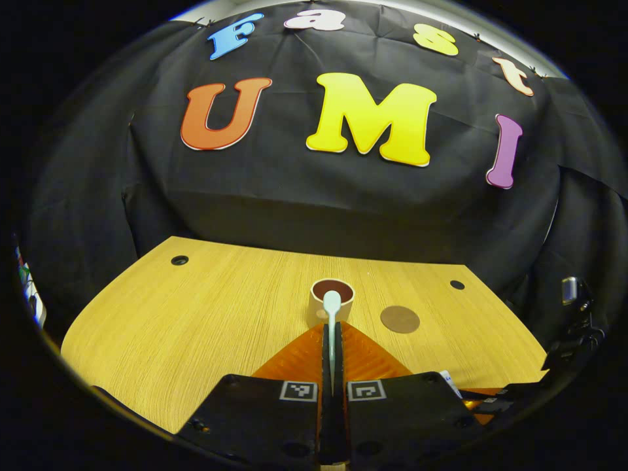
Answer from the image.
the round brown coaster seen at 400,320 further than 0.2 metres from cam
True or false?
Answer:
true
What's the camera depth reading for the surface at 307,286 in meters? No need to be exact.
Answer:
around 0.45 metres
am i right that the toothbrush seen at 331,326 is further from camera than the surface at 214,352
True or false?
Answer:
false
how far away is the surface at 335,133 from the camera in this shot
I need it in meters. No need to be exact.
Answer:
around 0.47 metres
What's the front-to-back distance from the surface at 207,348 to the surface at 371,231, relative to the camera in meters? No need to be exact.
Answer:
around 0.31 metres
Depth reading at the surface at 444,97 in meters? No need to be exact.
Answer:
around 0.38 metres
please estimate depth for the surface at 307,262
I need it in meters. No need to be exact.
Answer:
around 0.55 metres
